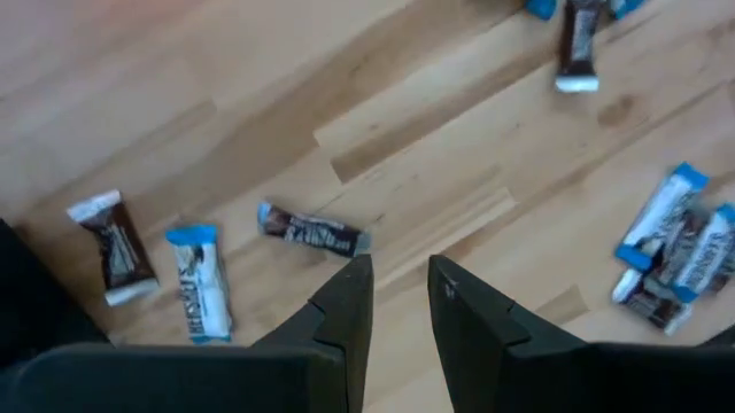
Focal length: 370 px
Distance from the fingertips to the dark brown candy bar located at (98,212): 23.8 cm.
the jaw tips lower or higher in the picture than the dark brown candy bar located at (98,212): Lower.
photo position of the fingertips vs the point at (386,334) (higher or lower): Higher.
